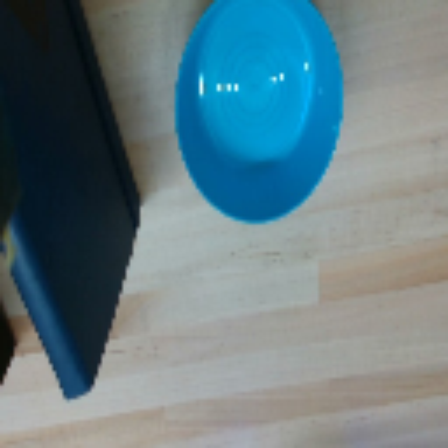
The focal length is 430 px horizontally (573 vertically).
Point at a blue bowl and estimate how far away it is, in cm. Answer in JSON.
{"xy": [260, 103], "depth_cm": 33.2}
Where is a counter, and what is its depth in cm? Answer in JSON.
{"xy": [299, 334], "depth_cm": 41.0}
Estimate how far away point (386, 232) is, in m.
0.374
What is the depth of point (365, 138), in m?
0.344
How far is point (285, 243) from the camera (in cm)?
37.6
